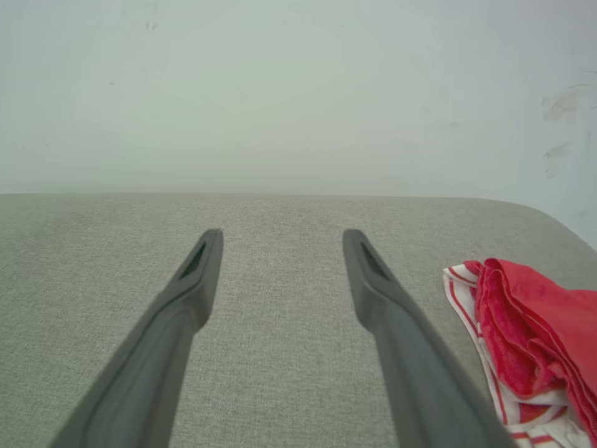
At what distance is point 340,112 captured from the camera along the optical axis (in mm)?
578

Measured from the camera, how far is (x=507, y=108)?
22.07 inches

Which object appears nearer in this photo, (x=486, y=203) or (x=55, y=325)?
(x=55, y=325)

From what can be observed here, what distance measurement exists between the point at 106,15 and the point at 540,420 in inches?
30.43

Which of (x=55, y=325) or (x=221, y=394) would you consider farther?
(x=55, y=325)

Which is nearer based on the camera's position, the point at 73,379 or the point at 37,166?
the point at 73,379

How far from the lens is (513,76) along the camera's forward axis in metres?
0.532

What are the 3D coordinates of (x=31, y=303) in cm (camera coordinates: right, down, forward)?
(-26.8, 8.0, 28.4)

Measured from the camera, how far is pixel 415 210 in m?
0.447

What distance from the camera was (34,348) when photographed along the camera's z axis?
9.59 inches

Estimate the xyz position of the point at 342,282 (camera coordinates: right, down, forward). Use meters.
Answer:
(0.044, 0.059, 0.312)

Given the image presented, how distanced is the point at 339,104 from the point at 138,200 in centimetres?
39.3

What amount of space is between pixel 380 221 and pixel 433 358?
1.179ft

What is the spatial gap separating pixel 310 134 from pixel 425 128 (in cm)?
21.6

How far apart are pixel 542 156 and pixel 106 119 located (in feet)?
2.879

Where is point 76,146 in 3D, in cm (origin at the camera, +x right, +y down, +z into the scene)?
(-49.8, -17.5, 64.5)

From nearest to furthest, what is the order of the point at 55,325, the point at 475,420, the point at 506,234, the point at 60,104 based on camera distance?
the point at 475,420 < the point at 55,325 < the point at 506,234 < the point at 60,104

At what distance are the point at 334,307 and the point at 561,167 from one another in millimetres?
612

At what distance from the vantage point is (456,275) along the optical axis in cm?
29.1

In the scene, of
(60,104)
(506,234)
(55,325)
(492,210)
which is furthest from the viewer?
(60,104)

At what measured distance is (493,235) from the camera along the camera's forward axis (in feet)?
1.293

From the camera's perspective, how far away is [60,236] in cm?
38.6

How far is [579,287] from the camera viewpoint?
12.67 inches
